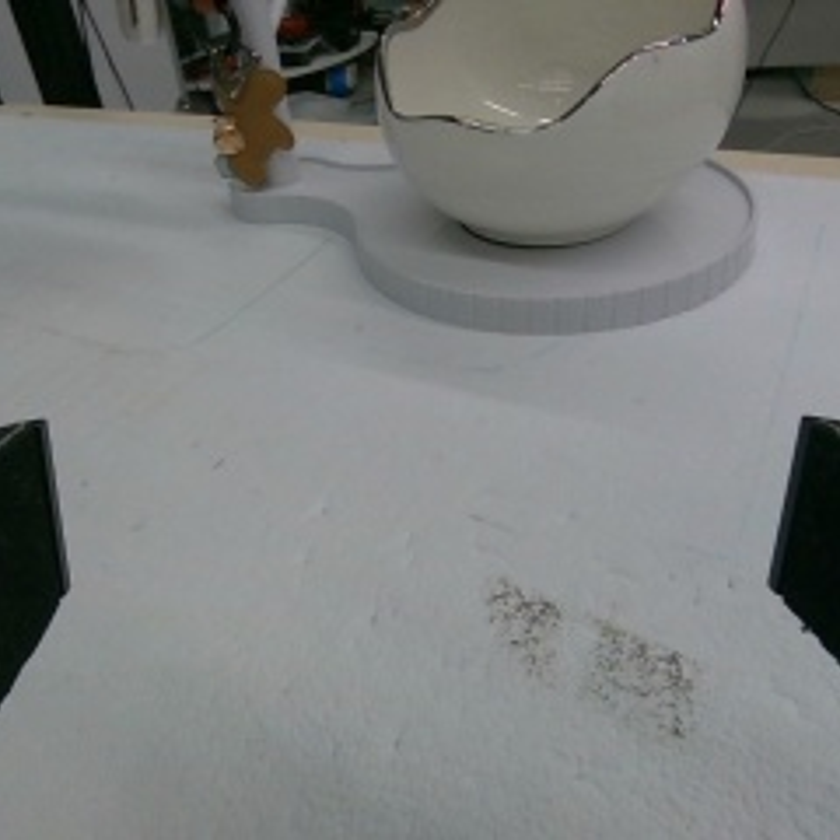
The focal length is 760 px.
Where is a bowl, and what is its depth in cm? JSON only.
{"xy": [596, 96], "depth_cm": 24.1}
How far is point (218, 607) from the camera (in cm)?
20.0
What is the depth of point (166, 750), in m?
0.170
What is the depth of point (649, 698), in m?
0.165
